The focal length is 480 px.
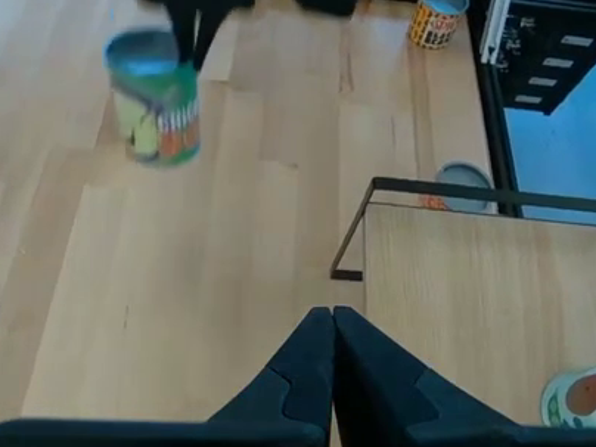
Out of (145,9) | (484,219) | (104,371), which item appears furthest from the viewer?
(145,9)

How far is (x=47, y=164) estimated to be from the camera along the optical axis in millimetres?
525

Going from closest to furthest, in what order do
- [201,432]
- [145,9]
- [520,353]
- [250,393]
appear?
1. [201,432]
2. [250,393]
3. [520,353]
4. [145,9]

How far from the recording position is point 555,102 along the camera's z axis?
0.861 metres

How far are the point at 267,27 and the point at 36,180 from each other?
36.3 centimetres

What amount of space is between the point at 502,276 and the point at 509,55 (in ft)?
1.849

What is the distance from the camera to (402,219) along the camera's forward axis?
0.371m

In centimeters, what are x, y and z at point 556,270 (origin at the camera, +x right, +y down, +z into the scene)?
(19.6, 3.6, 36.6)

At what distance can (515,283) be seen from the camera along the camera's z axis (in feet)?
1.170

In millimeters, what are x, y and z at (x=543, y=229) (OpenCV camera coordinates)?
(193, 5, 382)

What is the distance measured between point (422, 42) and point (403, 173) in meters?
0.220

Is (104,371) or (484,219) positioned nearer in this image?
(484,219)

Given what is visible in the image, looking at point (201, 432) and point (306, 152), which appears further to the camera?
point (306, 152)

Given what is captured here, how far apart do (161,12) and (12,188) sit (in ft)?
1.026

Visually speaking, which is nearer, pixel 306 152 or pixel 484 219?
pixel 484 219

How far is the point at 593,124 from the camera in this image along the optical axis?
1.817 m

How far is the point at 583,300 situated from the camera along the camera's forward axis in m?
0.357

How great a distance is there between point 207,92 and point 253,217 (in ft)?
0.608

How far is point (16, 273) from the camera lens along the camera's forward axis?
46.3cm

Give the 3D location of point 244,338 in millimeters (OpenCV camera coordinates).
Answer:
(-53, 112, 460)

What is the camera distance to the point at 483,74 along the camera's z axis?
0.667 meters

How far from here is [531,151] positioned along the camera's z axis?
1.710 m

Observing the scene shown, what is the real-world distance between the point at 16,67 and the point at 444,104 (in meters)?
0.543
